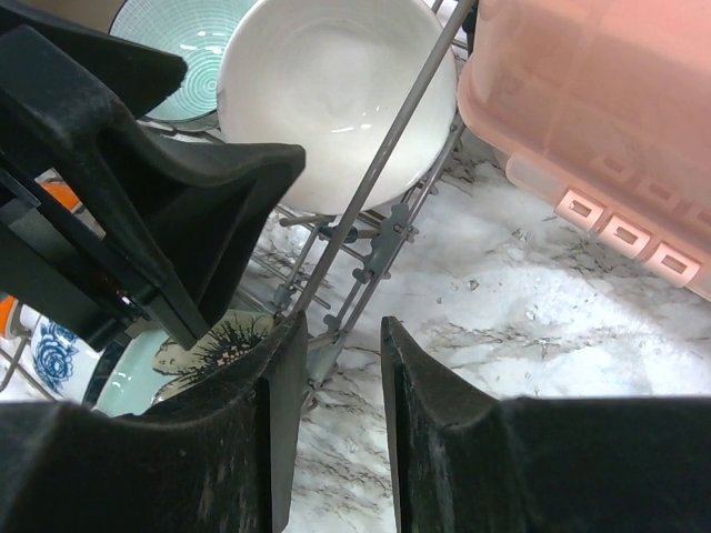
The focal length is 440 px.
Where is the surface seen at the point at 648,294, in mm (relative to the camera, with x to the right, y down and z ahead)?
(178, 16, 265)

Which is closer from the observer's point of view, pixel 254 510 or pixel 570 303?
pixel 254 510

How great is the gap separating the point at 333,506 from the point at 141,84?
0.978 feet

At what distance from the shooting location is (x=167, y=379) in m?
0.210

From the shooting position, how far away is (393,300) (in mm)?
313

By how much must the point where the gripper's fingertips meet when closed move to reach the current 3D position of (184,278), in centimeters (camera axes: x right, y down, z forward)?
(-4.9, -1.7, -1.3)

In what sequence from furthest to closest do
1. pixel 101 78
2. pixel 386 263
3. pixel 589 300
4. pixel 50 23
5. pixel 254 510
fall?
pixel 589 300 → pixel 386 263 → pixel 101 78 → pixel 50 23 → pixel 254 510

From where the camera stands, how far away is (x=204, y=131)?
30.6cm

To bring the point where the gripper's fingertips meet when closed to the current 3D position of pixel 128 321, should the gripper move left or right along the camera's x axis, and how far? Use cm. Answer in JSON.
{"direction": "left", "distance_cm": 6.7}

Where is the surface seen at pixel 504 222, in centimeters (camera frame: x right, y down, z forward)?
(9.8, -3.2, 29.3)

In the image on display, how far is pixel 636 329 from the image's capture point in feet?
0.875

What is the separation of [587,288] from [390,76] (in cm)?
17.8

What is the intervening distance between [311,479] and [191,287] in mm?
244

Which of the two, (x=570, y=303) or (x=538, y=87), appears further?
(x=570, y=303)

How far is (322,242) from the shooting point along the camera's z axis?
33.0cm

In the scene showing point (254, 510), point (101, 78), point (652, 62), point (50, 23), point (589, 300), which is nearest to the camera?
point (254, 510)

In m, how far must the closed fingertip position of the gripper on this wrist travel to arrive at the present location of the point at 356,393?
0.184

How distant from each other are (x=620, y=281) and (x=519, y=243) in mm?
65

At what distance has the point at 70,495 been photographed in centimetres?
3.6

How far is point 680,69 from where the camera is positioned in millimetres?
107

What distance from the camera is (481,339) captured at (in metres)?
0.294

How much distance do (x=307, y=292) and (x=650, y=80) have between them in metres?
0.122

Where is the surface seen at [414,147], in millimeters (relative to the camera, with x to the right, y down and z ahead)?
(29, -64, 226)

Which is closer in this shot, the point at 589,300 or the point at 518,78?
the point at 518,78

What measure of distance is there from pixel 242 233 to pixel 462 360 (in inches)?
7.62

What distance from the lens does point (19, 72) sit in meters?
0.093

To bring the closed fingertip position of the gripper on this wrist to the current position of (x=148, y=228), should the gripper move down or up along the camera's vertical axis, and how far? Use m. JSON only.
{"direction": "up", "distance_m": 0.031}
